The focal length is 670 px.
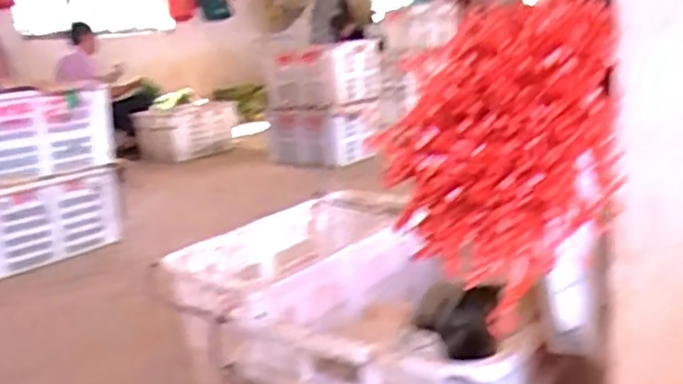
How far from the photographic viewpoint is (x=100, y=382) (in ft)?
5.47

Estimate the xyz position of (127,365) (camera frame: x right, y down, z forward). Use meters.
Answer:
(-0.546, 0.442, 1.745)

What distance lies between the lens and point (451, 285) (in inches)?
46.28

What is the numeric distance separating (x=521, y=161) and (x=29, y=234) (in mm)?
2497

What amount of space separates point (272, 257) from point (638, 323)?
1.30 meters

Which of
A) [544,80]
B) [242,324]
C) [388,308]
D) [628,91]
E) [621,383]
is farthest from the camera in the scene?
[388,308]

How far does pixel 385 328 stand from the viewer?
1.26 metres

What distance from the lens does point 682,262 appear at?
579 mm

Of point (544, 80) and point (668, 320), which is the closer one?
point (544, 80)

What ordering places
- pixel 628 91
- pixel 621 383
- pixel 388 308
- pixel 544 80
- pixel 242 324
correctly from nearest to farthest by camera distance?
pixel 544 80 → pixel 628 91 → pixel 621 383 → pixel 242 324 → pixel 388 308

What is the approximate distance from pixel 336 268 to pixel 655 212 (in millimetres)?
734

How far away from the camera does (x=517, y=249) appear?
54.7 centimetres

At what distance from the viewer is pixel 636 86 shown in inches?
22.15

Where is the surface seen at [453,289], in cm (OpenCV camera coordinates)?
(19.4, 16.9, 116.0)

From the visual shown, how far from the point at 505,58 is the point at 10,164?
8.206 ft

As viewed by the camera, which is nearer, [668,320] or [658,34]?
[658,34]

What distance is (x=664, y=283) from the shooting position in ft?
1.95

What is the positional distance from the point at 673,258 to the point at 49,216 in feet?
8.56

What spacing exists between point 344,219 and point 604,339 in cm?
141.9

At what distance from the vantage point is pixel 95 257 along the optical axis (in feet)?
8.92

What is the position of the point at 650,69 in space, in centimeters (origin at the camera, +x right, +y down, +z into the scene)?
(25.9, -10.3, 55.2)

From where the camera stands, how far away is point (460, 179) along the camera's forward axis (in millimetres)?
547

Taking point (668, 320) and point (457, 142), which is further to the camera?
point (668, 320)
